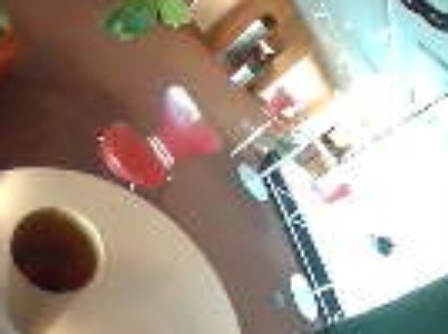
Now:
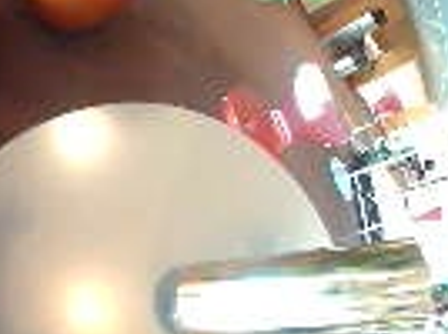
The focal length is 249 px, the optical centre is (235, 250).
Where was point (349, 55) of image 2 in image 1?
[245, 64]
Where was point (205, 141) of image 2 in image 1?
[44, 187]
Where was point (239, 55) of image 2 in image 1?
[127, 89]
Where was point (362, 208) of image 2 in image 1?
[280, 203]
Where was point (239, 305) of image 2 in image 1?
hidden
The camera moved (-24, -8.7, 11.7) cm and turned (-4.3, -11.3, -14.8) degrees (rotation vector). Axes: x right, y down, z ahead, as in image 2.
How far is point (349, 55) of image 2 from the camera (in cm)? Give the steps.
In image 1: (245, 64)
Lens distortion: too large to triangulate
Depth ~ 481.1 cm
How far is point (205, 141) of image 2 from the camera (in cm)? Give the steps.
In image 1: (44, 187)
Lens distortion: too large to triangulate
Depth ~ 43.6 cm
